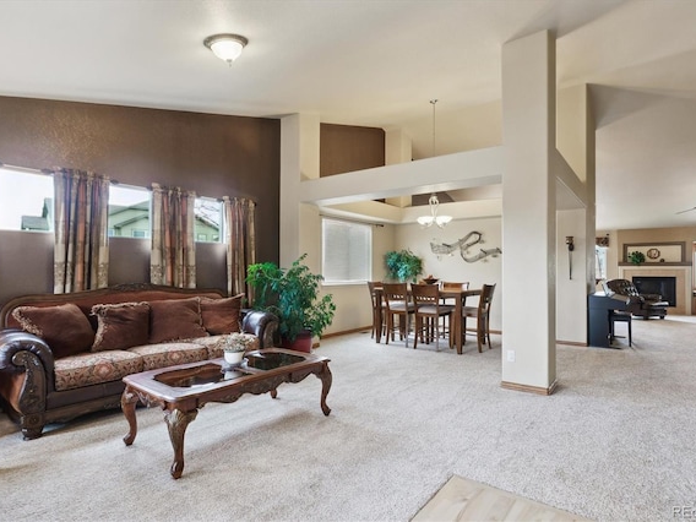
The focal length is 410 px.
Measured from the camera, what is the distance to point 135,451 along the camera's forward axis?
9.21ft

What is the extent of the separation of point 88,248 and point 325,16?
3231 millimetres

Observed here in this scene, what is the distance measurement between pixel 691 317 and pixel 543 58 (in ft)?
34.1

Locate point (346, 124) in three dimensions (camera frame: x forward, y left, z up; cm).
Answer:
(731, 3, 241)

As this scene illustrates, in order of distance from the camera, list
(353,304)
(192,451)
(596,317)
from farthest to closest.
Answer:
(353,304) → (596,317) → (192,451)

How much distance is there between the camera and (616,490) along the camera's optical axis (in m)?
2.26

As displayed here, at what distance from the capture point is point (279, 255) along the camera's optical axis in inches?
255

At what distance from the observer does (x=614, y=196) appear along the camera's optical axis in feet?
30.6

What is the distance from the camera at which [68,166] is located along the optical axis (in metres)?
4.27

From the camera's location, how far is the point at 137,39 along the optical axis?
332cm

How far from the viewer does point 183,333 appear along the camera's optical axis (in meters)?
4.37

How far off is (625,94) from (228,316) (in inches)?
242

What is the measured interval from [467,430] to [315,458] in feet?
3.91

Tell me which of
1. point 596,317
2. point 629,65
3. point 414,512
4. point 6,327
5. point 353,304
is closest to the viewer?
point 414,512

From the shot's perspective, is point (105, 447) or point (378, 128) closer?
point (105, 447)

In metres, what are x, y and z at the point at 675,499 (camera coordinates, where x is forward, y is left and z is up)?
(2.17, -1.76, -1.28)

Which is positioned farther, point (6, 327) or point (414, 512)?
point (6, 327)

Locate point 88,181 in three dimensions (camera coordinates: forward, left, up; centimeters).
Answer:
(434, 267, 81)

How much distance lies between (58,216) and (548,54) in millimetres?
5067

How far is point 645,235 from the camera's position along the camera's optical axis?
1224 cm

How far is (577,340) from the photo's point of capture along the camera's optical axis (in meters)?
6.41

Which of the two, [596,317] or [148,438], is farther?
[596,317]

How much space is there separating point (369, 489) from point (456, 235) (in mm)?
6529
